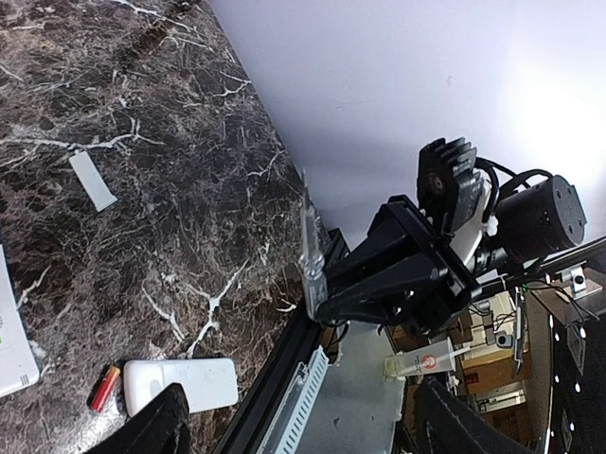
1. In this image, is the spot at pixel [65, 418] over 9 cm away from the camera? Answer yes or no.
Yes
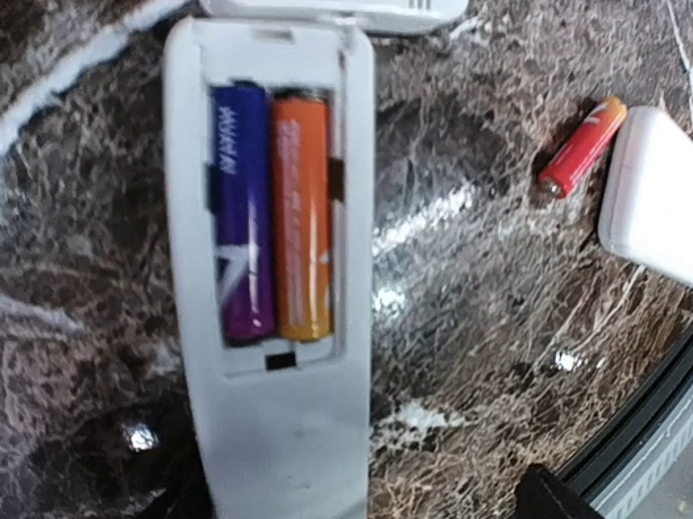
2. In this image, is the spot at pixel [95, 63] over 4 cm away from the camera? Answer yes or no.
Yes
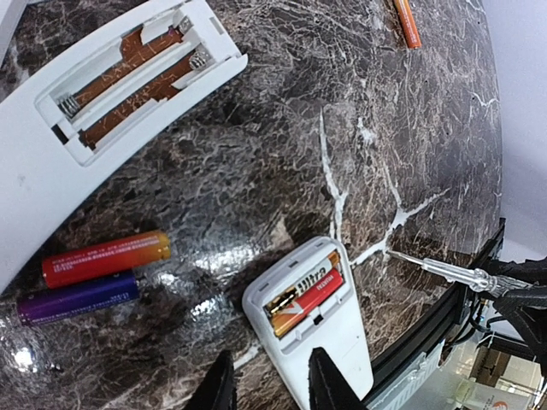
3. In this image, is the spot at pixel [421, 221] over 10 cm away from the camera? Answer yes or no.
Yes
